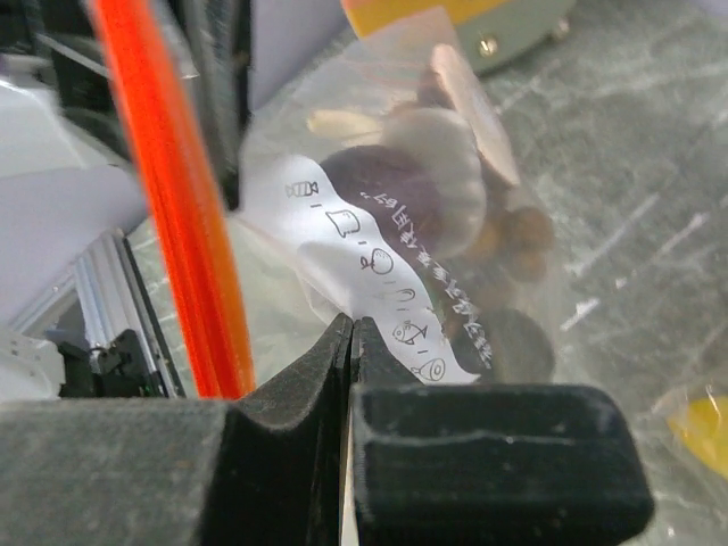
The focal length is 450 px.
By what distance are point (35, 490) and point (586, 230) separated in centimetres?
45.4

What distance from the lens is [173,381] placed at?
0.569 meters

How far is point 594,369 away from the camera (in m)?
0.383

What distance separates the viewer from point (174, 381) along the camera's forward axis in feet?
1.866

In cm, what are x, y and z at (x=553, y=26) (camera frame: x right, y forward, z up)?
(18.8, 46.0, 25.2)

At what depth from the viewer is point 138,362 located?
1.947 ft

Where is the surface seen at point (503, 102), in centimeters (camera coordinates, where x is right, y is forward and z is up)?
(14.6, 49.8, 18.6)

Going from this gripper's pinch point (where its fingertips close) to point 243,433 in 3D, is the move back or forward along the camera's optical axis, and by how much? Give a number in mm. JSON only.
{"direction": "back", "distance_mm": 112}

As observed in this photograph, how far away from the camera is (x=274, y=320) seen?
52.7cm

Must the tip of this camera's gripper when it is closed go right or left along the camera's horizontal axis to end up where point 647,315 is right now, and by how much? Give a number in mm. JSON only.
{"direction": "right", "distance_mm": 238}

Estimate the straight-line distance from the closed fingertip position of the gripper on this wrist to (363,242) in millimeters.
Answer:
29

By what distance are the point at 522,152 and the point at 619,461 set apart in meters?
0.480

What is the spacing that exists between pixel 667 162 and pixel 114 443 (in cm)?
49.0

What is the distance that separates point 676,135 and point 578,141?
84 mm

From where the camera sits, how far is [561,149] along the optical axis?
45.4 centimetres

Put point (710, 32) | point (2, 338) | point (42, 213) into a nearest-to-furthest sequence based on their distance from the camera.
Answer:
1. point (2, 338)
2. point (710, 32)
3. point (42, 213)

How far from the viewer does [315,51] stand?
672mm

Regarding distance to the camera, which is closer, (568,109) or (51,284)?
(568,109)

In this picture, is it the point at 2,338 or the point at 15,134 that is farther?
the point at 2,338

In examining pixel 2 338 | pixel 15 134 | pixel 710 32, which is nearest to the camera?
pixel 15 134

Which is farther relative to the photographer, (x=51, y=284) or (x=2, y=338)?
(x=51, y=284)

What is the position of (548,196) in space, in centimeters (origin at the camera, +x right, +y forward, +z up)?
(17.6, 44.5, 7.3)

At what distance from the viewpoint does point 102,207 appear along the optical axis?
0.686 m

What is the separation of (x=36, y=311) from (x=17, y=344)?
1.277ft

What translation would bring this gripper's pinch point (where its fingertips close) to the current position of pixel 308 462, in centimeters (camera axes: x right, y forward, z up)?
(-0.4, -9.7, -0.6)

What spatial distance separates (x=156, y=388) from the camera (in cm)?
56.9
